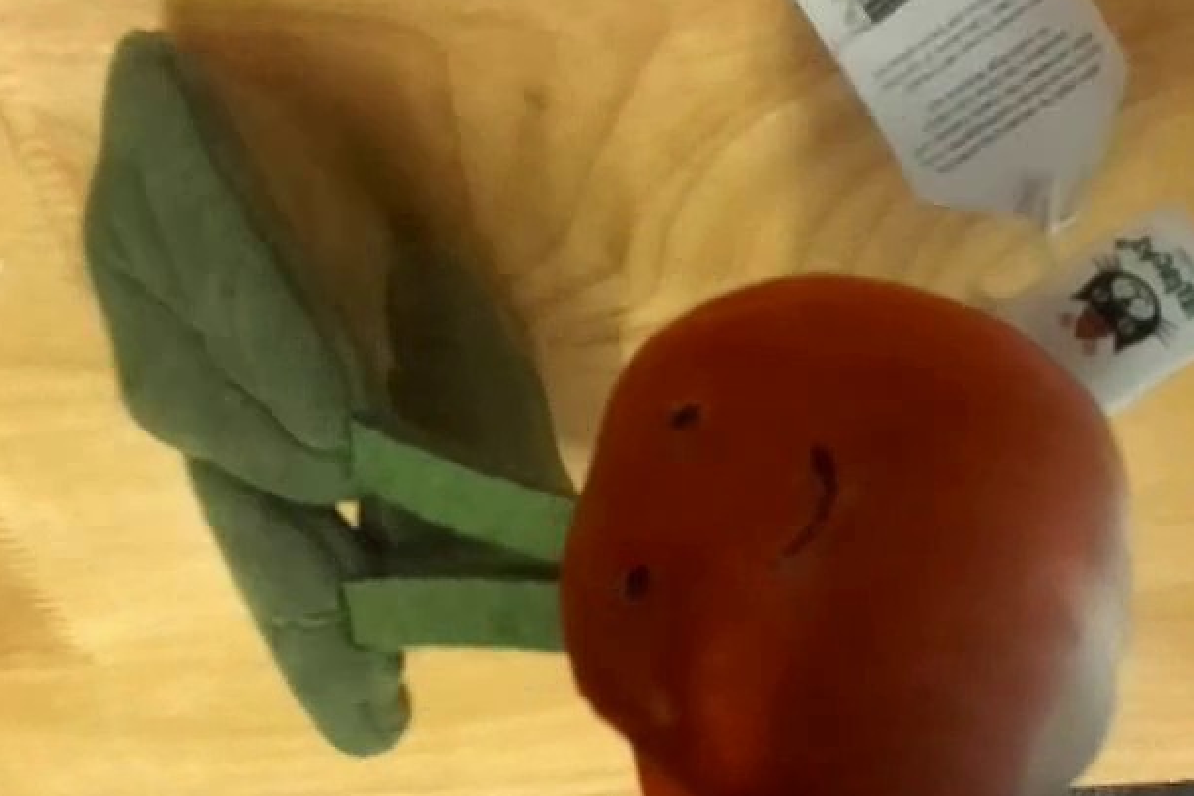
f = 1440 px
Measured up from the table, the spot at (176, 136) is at 2.4 cm.
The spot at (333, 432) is 5.9 cm above the table.
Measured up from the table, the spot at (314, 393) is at 5.5 cm.
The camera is 22.7 cm above the table.
